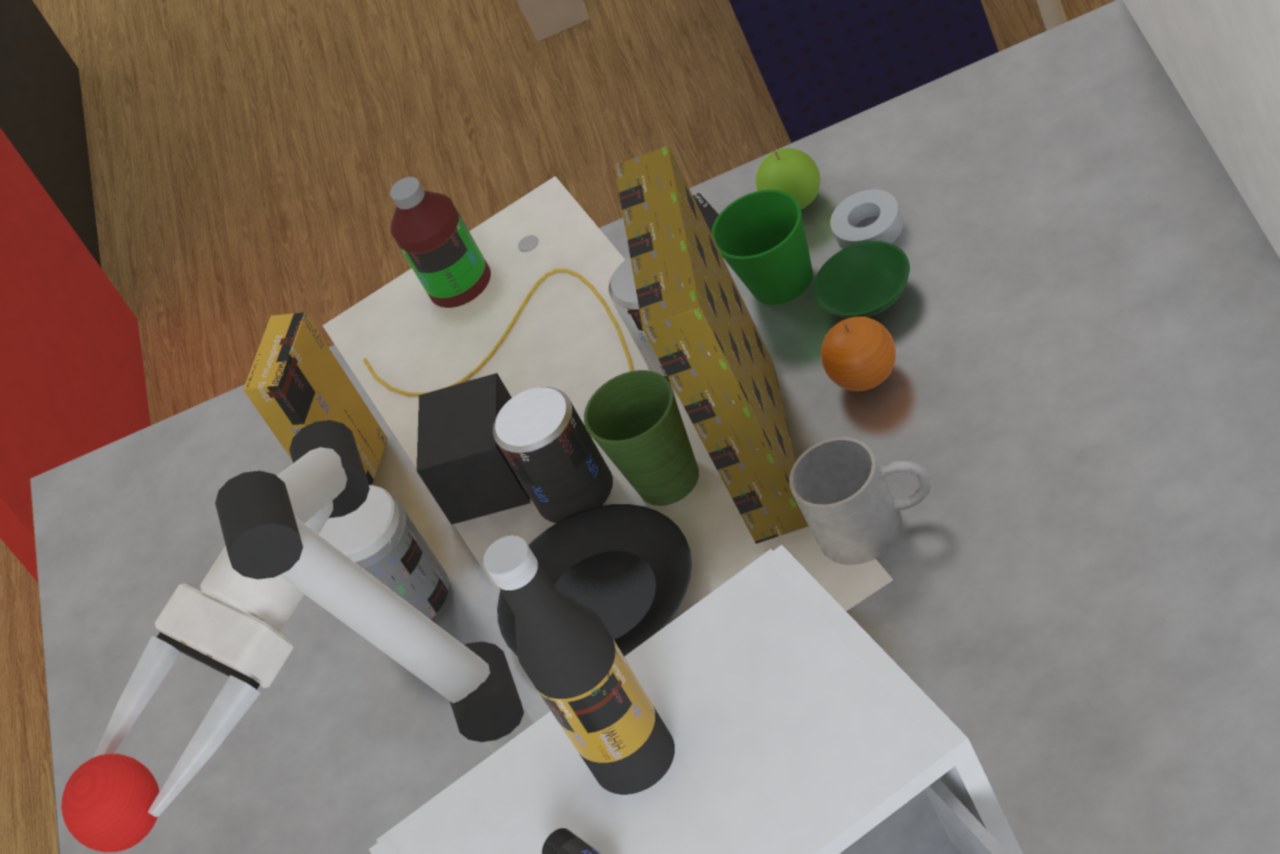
1. distance the box at <308, 388> and the cup at <644, 435>
[feet]
approximately 1.1 feet
2. Find how much deeper the cup at <644, 435> is than pixel <790, 683> in this image. [feet]
approximately 1.5 feet
3. In this picture, how far from the camera is the bottle at <437, 245>? [feet]
approximately 8.6 feet
4. Where along the depth axis is the box at <308, 388>, counting from the camera? [feet]
approximately 8.1 feet
5. Taking 3.5 feet as the threshold, is pixel <610, 318> beyond it from the camera?
yes
6. If I drew a straight line from the bottle at <437, 245> to pixel <790, 683>, how long would it be? [feet]
approximately 2.9 feet
